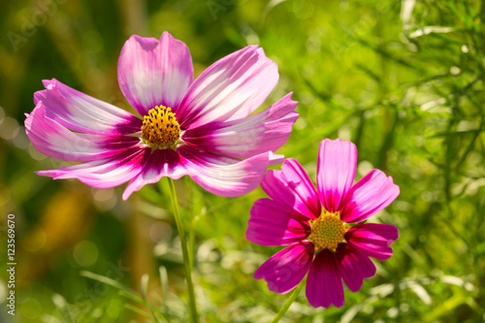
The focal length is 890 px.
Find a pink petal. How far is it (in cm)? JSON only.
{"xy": [247, 132], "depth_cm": 24.6}
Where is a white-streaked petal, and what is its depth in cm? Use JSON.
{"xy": [229, 88], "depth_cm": 26.2}
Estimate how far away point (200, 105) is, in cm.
26.8
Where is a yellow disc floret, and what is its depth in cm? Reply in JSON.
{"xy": [328, 231], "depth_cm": 24.5}
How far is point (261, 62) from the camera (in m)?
0.26
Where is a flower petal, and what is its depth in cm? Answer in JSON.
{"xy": [71, 140], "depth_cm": 24.8}
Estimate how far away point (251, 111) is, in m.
0.25
